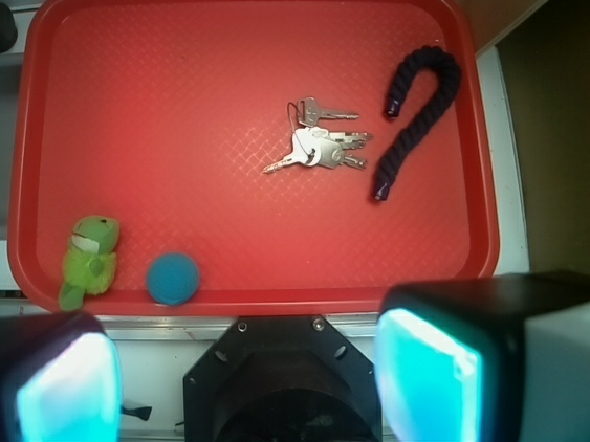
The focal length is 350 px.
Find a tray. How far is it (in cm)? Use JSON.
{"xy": [161, 95], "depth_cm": 32.1}
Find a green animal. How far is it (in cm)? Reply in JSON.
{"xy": [90, 260], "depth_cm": 26.4}
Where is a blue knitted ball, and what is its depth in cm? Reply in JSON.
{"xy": [172, 279], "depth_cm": 27.1}
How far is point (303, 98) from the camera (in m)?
0.317
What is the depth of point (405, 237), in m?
0.303
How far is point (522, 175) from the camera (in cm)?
31.7
